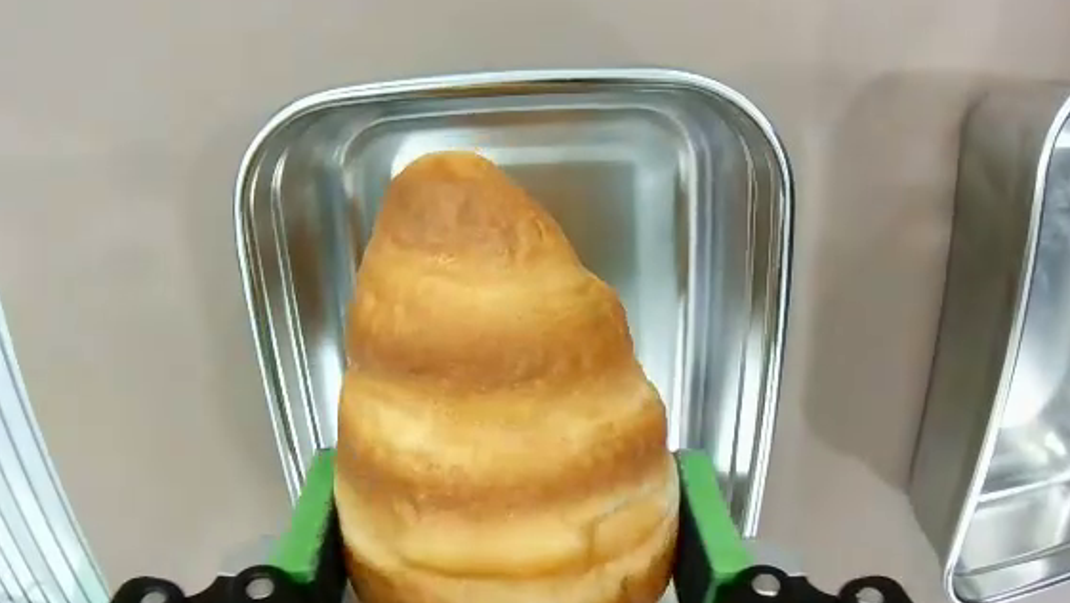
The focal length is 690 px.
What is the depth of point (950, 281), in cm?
20.1
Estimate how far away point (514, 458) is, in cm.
9.7
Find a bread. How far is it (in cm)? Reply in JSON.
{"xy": [508, 487], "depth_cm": 9.7}
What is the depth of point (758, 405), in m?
0.17
